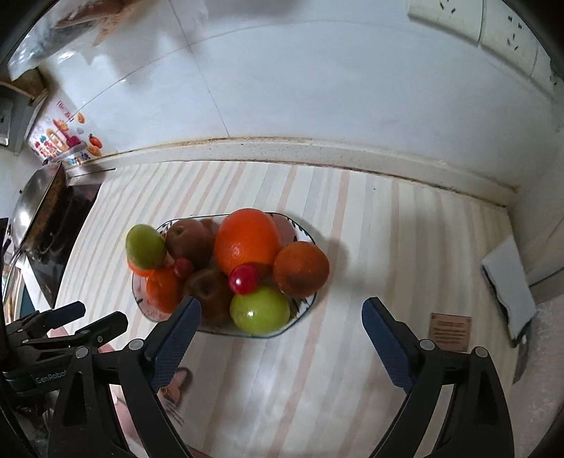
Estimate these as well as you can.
Looking at the point at [287, 284] and the point at [142, 349], the camera sits closer to the point at [142, 349].
Of the point at [164, 122] and the point at [410, 162], the camera is farther from the point at [164, 122].
The estimated depth of the point at [386, 271] from the camera is 25.3 cm.
In camera coordinates, the point at [146, 353] has a depth of 6.6 cm.
